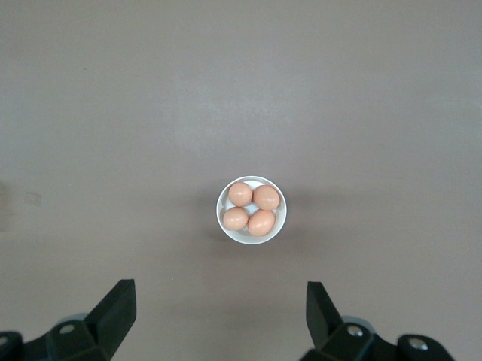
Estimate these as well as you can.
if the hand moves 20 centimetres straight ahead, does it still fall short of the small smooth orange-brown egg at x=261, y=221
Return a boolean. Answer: True
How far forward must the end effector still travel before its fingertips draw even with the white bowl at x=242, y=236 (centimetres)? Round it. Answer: 34 centimetres.
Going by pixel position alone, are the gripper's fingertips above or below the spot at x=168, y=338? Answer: In the picture, the gripper's fingertips are above the spot at x=168, y=338.
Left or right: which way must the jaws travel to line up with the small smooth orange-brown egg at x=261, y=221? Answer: Right.
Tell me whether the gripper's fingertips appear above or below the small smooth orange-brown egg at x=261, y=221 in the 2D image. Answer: The gripper's fingertips appear below the small smooth orange-brown egg at x=261, y=221 in the 2D image.
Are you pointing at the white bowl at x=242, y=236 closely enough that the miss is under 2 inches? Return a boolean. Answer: False
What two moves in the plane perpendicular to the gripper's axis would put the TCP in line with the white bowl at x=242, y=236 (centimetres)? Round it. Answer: Right: 1 centimetre; down: 8 centimetres.
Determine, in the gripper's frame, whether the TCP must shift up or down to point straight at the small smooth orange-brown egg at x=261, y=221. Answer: Down.
